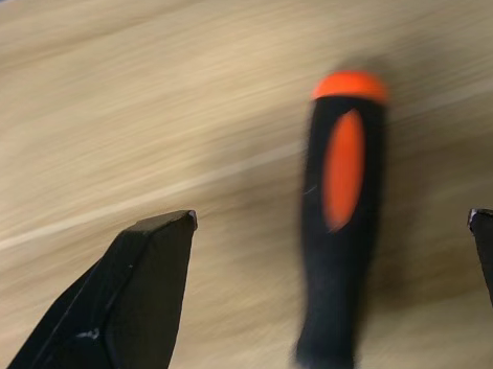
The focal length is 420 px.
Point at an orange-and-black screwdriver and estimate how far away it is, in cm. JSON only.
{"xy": [345, 147], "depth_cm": 12.2}
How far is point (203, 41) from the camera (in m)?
0.161
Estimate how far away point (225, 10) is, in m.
0.161
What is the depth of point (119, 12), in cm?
17.1
